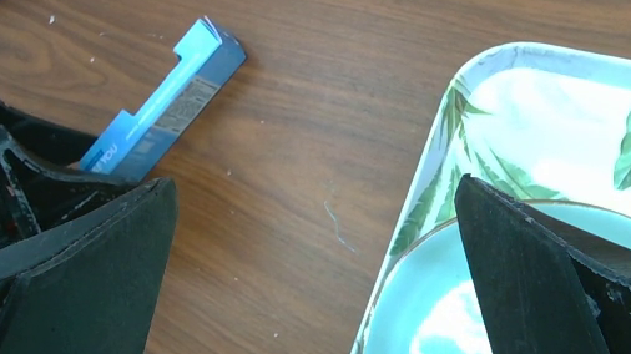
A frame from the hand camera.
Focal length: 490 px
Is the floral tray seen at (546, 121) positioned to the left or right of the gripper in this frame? right
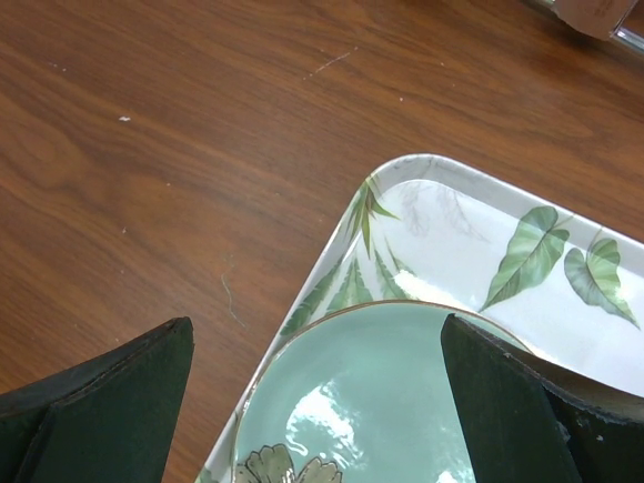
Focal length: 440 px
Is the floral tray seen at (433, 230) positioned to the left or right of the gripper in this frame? right
